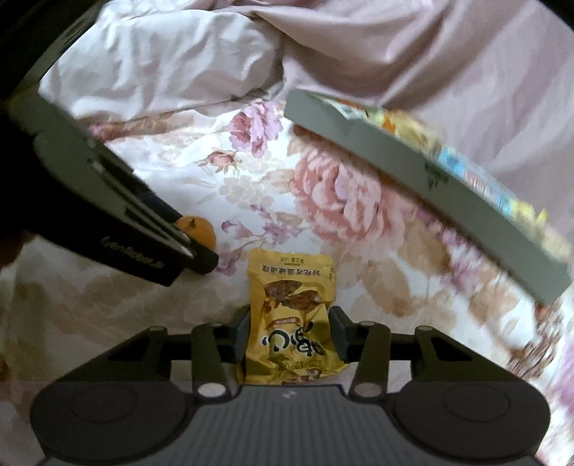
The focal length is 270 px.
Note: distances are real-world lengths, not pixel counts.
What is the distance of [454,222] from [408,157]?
72 mm

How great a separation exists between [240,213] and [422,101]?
0.464 m

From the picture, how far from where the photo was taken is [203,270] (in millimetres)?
168

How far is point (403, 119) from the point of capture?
21.2cm

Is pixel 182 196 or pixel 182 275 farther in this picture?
pixel 182 196

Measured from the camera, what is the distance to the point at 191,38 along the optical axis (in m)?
0.261

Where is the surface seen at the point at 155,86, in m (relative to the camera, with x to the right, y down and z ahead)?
(-0.182, -0.220, 0.274)

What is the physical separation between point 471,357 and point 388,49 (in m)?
0.480

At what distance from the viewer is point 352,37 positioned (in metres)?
0.314

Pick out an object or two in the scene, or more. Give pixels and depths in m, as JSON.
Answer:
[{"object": "grey tray", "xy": [395, 158], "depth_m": 0.211}, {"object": "orange", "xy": [199, 229], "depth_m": 0.172}, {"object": "yellow snack pouch", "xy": [291, 308], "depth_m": 0.144}]

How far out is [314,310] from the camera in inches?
5.71

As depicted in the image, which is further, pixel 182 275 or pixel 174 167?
pixel 174 167

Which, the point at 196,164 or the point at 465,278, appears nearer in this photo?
the point at 465,278

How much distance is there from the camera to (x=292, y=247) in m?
0.224

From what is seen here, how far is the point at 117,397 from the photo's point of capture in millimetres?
45

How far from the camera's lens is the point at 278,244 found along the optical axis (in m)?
0.223

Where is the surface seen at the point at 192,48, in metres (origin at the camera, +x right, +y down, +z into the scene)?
(-0.137, -0.279, 0.272)

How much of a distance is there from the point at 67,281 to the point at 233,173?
8.24 inches
